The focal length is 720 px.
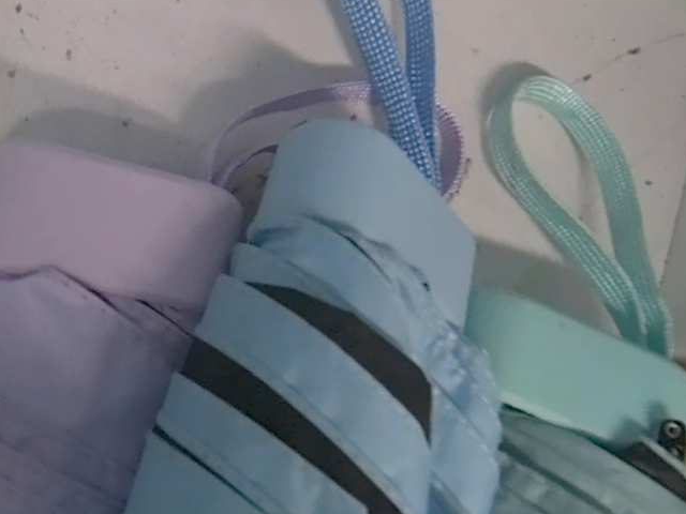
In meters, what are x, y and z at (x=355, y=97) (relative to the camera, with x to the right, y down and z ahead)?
(0.001, -0.035, 0.177)

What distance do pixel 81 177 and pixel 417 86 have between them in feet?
0.301

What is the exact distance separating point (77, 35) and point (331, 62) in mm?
60

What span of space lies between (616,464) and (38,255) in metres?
0.109

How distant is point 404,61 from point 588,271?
68 mm

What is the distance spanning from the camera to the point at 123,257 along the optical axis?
11.8 cm

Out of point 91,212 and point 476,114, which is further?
point 476,114

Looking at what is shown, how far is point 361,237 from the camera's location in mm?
114

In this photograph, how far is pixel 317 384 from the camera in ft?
0.314

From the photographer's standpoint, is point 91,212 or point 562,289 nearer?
point 91,212

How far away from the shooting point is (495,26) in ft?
0.651

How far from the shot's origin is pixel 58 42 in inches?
5.68

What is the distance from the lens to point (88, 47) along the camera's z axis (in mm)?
147

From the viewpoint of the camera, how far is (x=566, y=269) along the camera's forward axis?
20.6 centimetres

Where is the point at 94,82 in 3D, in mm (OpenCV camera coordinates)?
(-54, -35, 148)

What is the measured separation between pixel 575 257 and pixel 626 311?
1.6 centimetres

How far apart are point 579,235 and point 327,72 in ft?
0.247

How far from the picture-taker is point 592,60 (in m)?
0.212

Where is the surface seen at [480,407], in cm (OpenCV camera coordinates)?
(1.9, 2.2, 11.9)

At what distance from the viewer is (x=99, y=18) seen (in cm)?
14.9
